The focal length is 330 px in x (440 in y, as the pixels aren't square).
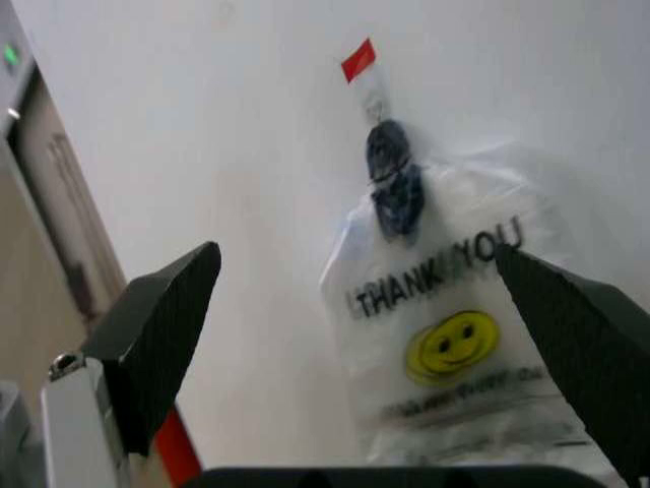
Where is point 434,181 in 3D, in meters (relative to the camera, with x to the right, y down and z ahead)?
(0.146, -0.063, 0.427)

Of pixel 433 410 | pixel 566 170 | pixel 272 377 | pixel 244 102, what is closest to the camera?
pixel 566 170

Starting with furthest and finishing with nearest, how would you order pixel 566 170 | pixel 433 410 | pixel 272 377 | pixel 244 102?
pixel 272 377
pixel 244 102
pixel 433 410
pixel 566 170

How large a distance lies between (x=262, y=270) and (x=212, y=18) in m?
0.350

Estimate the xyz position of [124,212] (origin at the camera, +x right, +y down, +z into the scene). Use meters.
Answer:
(-0.498, -0.064, 0.831)

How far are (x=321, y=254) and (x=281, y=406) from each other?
29.7 cm

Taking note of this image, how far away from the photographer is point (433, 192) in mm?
429

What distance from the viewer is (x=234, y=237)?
66.9 cm

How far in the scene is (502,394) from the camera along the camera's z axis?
0.438 metres

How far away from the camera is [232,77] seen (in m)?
0.580

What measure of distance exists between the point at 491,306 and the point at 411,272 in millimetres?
103

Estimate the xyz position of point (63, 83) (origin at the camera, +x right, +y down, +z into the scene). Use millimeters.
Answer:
(-657, -311, 835)

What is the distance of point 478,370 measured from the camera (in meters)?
0.447

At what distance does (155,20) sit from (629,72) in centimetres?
72.8

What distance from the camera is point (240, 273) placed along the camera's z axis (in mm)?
685

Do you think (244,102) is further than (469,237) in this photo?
Yes

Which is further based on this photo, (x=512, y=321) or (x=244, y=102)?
(x=244, y=102)

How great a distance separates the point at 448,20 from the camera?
1.336ft

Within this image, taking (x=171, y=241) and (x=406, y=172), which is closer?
(x=406, y=172)

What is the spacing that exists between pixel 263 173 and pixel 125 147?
0.403 metres

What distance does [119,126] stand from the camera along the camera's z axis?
0.762m

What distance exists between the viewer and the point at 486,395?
44.8cm

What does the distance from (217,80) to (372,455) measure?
1.802ft
